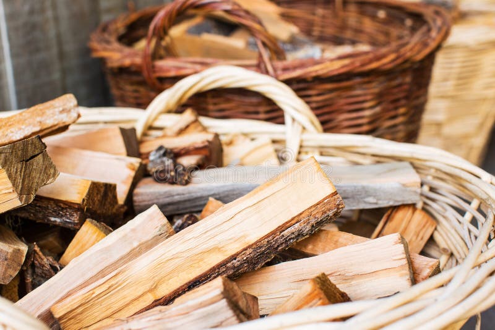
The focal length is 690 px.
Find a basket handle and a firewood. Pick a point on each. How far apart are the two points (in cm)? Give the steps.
Basket handle: at (237, 80), depth ~ 75.9 cm
Firewood: at (250, 177), depth ~ 69.8 cm
Difference in the image plane ~ 10.6 cm
Depth difference = 75.9 - 69.8 = 6.1 cm
Straight-line distance = sqrt(difference in the image plane**2 + depth difference**2) = sqrt(10.6**2 + 6.1**2) = 12.2 cm
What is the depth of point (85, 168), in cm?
70.1
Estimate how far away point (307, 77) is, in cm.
77.7
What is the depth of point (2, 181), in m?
0.57
